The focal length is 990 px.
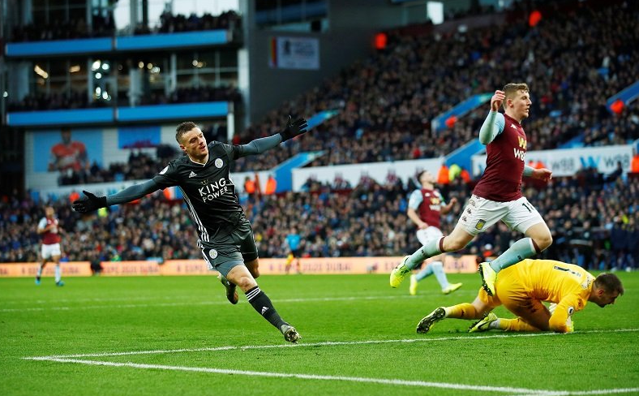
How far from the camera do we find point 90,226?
5115cm

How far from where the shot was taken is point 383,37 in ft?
209

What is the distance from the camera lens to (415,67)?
5429cm

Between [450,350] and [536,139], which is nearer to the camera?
[450,350]

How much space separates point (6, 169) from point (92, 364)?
59965 mm

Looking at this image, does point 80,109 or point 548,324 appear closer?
point 548,324

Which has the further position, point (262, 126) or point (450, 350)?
point (262, 126)

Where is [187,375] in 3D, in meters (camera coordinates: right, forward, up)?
(-1.09, 8.16, -1.47)

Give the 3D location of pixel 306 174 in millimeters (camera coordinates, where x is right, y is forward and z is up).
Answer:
(-601, 47125, 1105)

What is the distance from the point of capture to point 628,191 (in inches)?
1287

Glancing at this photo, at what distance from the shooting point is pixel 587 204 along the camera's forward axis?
32726mm

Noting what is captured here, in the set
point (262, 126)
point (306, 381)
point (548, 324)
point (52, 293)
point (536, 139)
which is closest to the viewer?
point (306, 381)

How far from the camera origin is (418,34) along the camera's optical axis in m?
61.2

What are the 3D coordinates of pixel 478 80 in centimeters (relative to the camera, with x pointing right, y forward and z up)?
(801, 4954, 589)

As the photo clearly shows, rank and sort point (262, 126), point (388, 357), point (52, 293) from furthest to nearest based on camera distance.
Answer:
point (262, 126) > point (52, 293) > point (388, 357)

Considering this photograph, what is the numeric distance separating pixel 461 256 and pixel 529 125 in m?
10.6

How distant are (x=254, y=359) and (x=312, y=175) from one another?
3768 centimetres

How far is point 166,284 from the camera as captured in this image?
97.1 ft

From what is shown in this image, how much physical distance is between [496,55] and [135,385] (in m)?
45.1

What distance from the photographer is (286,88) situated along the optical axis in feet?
205

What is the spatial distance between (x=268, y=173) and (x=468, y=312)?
38914 millimetres

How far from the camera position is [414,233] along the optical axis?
121 feet

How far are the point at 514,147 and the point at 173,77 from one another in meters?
52.7
